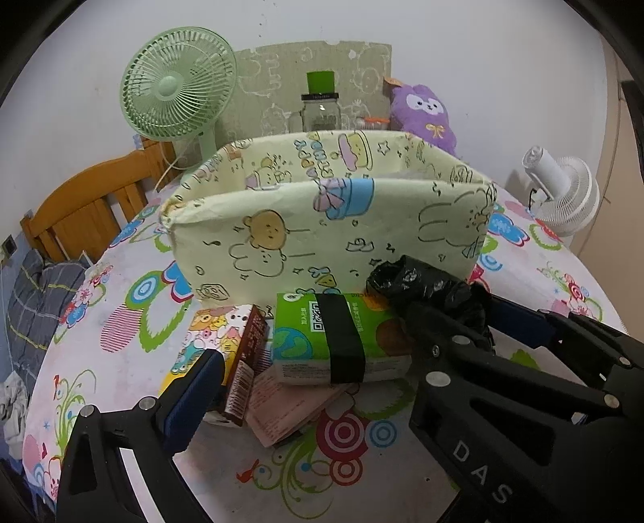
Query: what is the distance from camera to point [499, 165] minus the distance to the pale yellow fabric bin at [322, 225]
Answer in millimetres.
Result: 463 mm.
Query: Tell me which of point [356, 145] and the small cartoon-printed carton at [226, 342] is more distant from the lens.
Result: Point [356, 145].
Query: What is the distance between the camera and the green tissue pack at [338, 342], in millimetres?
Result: 122 mm.
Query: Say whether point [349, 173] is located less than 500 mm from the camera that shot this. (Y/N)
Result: Y.
